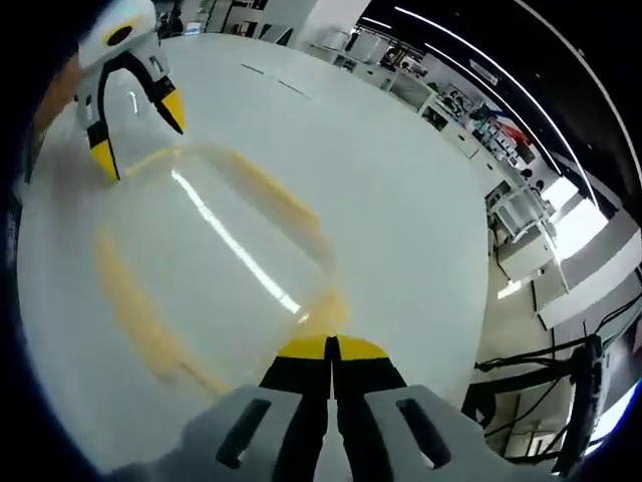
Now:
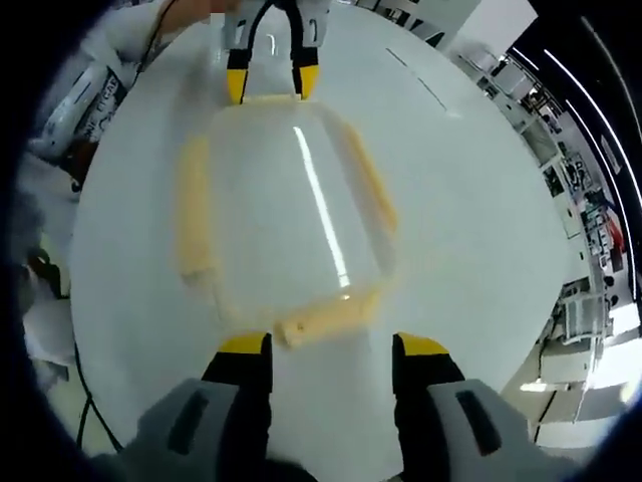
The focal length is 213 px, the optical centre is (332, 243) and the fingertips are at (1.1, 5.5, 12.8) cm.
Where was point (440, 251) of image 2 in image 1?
[368, 228]
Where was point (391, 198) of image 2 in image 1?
[298, 201]
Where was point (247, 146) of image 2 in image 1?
[143, 217]
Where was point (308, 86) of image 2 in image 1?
[180, 119]
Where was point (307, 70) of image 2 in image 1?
[169, 100]
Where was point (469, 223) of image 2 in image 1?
[381, 191]
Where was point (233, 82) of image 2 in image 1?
[102, 159]
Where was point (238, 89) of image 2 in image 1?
[109, 164]
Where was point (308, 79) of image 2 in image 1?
[176, 111]
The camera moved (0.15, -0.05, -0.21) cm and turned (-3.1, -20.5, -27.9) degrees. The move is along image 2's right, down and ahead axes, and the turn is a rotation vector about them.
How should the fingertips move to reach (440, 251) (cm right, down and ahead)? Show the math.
Same point in image 1: (368, 228)
Lens distortion: too large to triangulate
Estimated depth ≈ 17.9 cm
Right of the camera ≈ 10.0 cm
Down from the camera ≈ 0.7 cm
Offset = (right, down, depth) - fingertips = (10.0, 0.7, 17.9) - (1.1, 5.5, 12.8) = (8.9, -4.8, 5.1) cm
Between the fingers? no
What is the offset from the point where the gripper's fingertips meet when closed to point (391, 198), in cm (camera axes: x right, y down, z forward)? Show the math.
Same point in image 1: (298, 201)
Lens distortion: small
Without the rotation = (298, 201) rotated by (3.1, 20.5, 27.9) degrees = (400, 195)
Parallax in x = 400 - 391 = 9 px, too small to triangulate
Estimated depth ≈ 18.1 cm
Right of the camera ≈ 5.3 cm
Down from the camera ≈ -4.0 cm
Offset = (right, down, depth) - fingertips = (5.3, -4.0, 18.1) - (1.1, 5.5, 12.8) = (4.2, -9.5, 5.3) cm
Between the fingers? no
